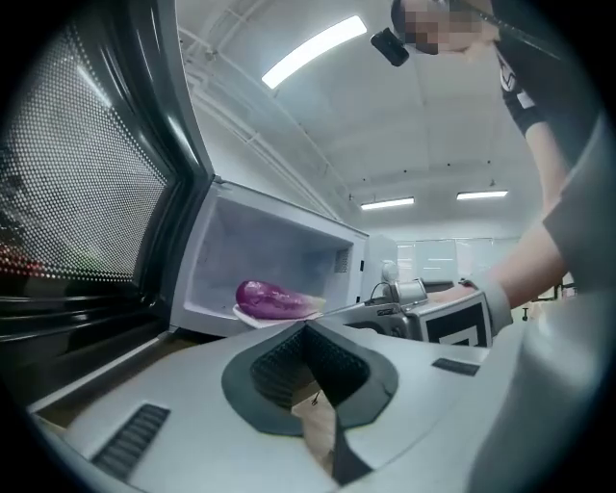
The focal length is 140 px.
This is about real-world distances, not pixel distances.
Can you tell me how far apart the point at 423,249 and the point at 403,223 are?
0.91m

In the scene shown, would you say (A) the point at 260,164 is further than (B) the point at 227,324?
Yes

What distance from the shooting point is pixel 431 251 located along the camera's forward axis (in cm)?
300.8

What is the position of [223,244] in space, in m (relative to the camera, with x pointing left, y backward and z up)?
(0.258, -0.404, 0.009)

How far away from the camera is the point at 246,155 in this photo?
7.391 feet

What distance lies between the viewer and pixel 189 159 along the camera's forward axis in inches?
4.68

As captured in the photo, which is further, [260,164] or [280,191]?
[280,191]

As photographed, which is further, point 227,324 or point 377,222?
point 377,222

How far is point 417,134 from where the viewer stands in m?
1.97

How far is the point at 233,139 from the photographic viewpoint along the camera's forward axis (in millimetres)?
2012

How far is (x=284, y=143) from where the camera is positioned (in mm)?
2473

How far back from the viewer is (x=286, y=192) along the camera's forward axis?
3.02 m

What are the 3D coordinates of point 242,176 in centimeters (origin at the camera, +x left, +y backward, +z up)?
(114.4, -222.0, 120.9)

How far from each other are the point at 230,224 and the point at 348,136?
3.20 meters

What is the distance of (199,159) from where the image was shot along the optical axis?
134 millimetres

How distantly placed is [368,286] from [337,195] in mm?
3958

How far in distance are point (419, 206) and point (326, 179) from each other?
274.8cm
